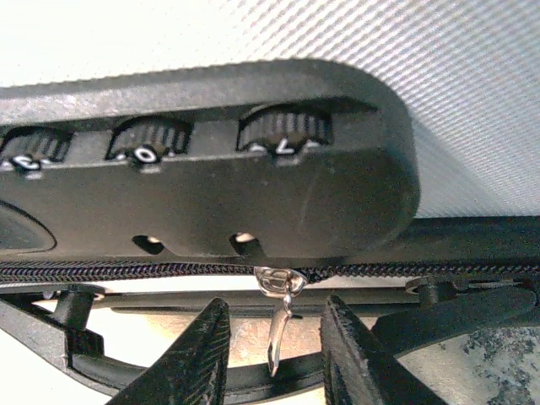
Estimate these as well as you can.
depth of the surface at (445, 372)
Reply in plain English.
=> The surface at (445, 372) has a depth from the camera of 158 mm.
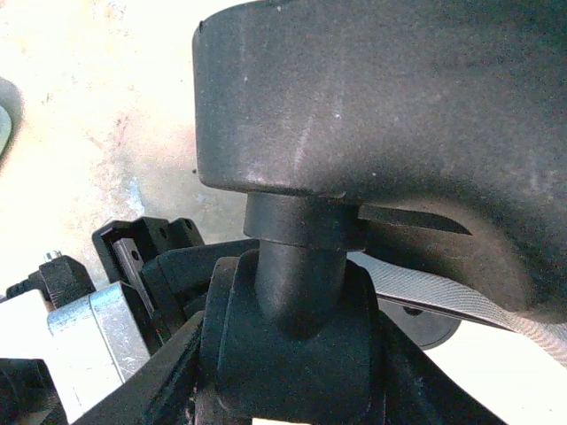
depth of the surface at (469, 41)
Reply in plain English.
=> The surface at (469, 41) has a depth from the camera of 51 mm.
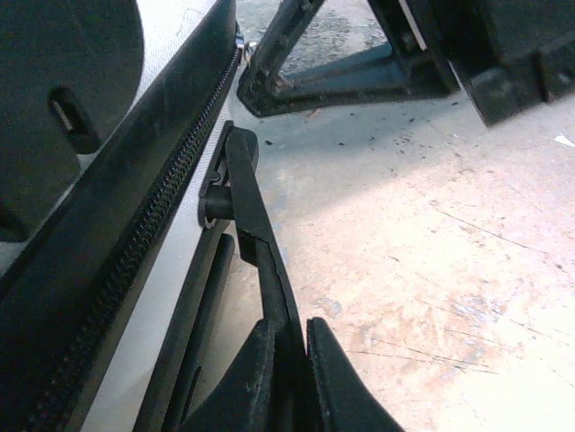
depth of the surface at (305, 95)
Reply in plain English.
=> The surface at (305, 95) has a depth from the camera of 136 mm.
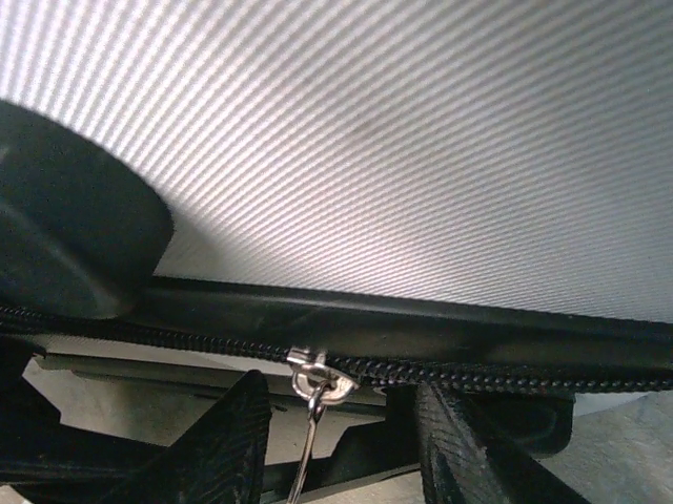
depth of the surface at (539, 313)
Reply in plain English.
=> The surface at (539, 313) has a depth from the camera of 63 mm.
